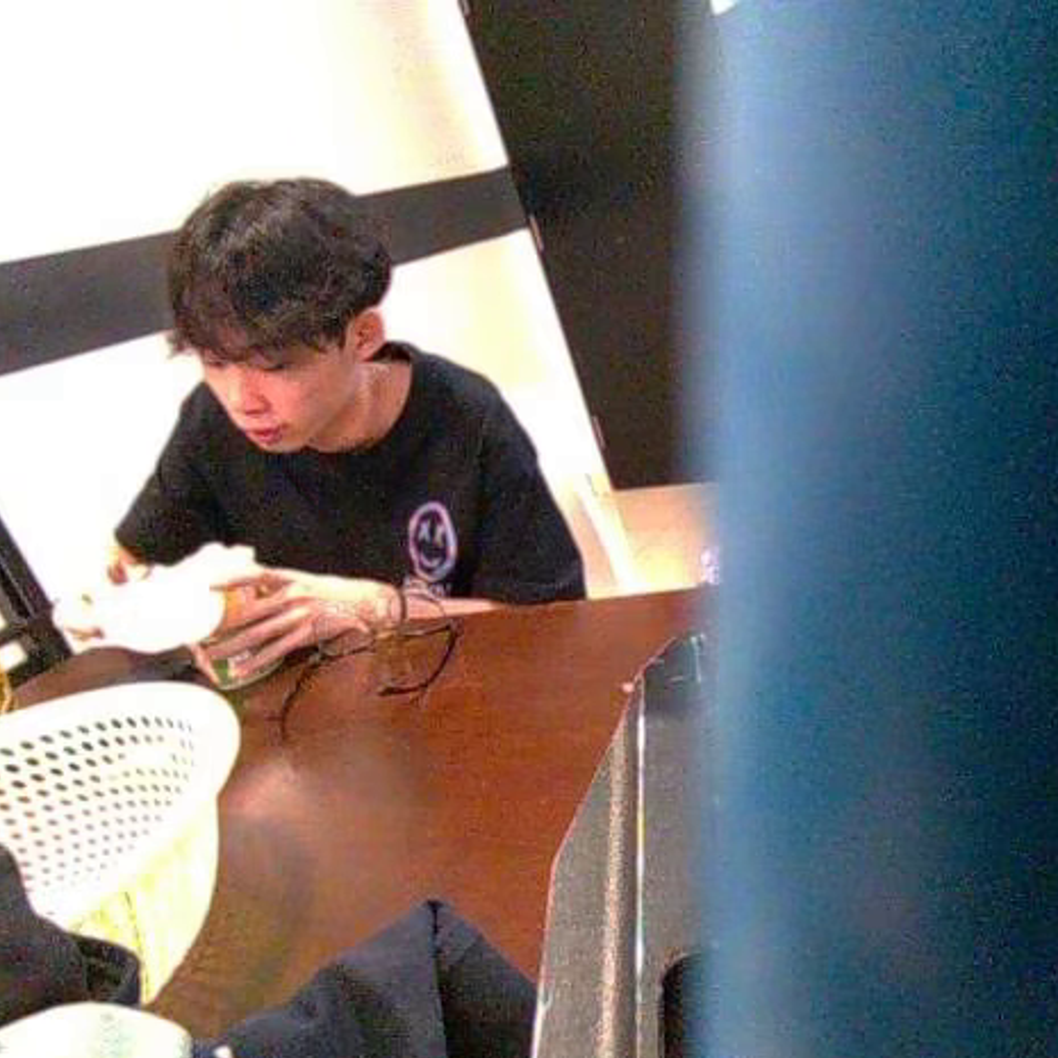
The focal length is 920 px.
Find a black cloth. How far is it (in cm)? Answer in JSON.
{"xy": [447, 501], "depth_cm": 95.2}
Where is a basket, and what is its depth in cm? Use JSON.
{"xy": [96, 783], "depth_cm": 56.6}
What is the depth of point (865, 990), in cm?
7.6
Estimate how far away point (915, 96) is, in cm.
6.4
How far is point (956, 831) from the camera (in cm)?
7.8
